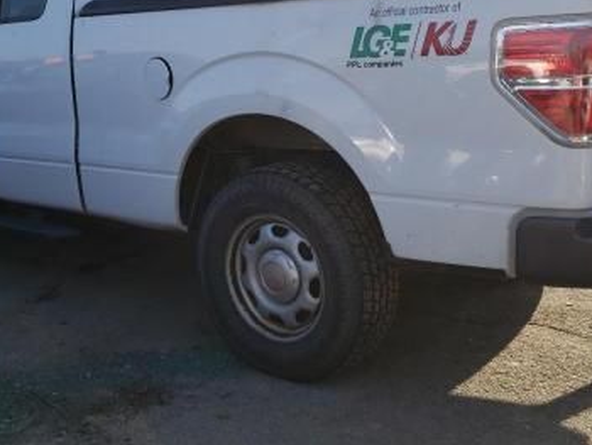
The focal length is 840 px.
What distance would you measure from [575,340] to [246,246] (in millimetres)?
1547

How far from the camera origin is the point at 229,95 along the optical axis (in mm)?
3338

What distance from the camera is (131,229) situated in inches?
176

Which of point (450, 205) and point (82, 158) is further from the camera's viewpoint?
point (82, 158)

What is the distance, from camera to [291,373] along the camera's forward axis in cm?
345

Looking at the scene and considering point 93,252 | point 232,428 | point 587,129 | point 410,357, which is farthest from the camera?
point 93,252

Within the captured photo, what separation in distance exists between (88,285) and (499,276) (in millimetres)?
2725

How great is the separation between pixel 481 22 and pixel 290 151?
1181mm

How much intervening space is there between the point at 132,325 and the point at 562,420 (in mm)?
2089

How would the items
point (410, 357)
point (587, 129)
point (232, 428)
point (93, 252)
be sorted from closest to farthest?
point (587, 129) < point (232, 428) < point (410, 357) < point (93, 252)

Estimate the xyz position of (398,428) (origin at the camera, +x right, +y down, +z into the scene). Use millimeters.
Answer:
(371, 750, 3105)

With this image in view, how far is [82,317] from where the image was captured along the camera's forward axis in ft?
14.2

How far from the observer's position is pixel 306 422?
3.17 m

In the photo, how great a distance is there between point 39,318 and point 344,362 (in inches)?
70.9

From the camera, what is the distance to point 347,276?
125 inches

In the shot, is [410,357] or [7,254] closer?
[410,357]

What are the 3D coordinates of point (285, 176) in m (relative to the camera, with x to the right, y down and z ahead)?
(-0.04, -0.18, 3.29)

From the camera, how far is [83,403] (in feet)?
10.9

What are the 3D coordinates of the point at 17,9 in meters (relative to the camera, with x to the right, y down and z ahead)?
(-1.49, -1.14, 4.36)

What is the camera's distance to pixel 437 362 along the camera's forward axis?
3656 millimetres

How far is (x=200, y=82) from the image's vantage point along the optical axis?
11.3 ft

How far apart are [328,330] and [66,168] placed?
1.69 m

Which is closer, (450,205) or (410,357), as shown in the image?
(450,205)
